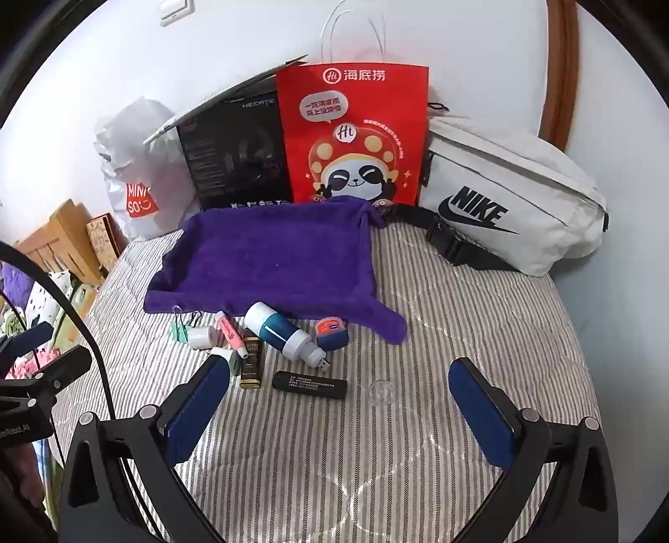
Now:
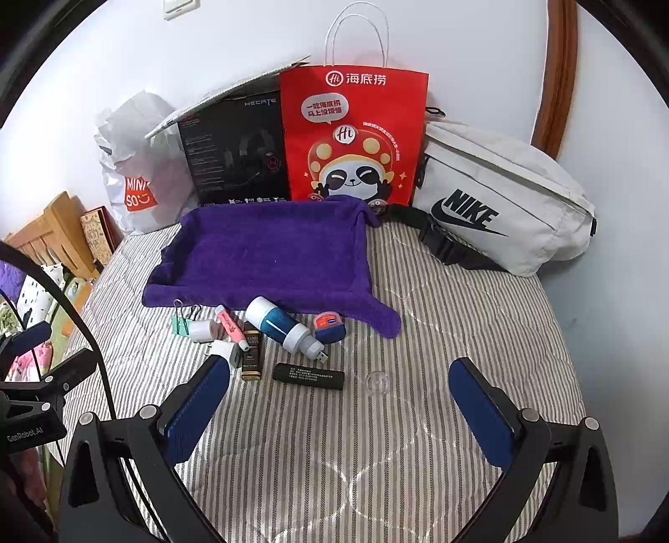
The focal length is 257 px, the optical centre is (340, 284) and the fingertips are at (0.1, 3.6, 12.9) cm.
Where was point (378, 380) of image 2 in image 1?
[383, 389]
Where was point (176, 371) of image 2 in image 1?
[176, 378]
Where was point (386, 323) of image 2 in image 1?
[392, 328]
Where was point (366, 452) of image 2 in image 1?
[369, 464]
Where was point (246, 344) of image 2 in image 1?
[245, 351]
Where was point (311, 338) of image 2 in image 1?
[312, 345]
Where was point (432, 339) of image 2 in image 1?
[440, 345]
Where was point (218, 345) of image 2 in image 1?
[217, 352]
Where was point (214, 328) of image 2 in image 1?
[213, 334]
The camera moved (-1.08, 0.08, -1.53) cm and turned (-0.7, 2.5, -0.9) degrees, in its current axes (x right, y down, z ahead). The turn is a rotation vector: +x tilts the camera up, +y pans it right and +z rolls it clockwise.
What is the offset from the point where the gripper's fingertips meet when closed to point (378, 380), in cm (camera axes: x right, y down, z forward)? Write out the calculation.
In image 1: (383, 389)
Lens distortion: small
With the camera's turn undone = (383, 389) rotated by (0.7, -2.5, 0.9) degrees = (370, 385)
Disparity in x = 370 - 378 = -8 px, too small to triangulate
Depth ≈ 27.5 cm
Right of the camera ≈ 4.4 cm
Down from the camera ≈ 10.9 cm
From the fingertips = (right, down, depth) - fingertips = (4.4, 10.9, 27.5) - (0.1, 3.6, 12.9) = (4.3, 7.3, 14.6) cm
Between the fingers? no
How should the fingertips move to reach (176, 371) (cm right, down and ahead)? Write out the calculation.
In image 1: (176, 378)
Lens distortion: too large to triangulate
Depth ≈ 27.2 cm
Right of the camera ≈ -21.3 cm
Down from the camera ≈ 11.5 cm
From the fingertips = (right, down, depth) - fingertips = (-21.3, 11.5, 27.2) - (0.1, 3.6, 12.9) = (-21.4, 7.9, 14.3) cm
Between the fingers? no
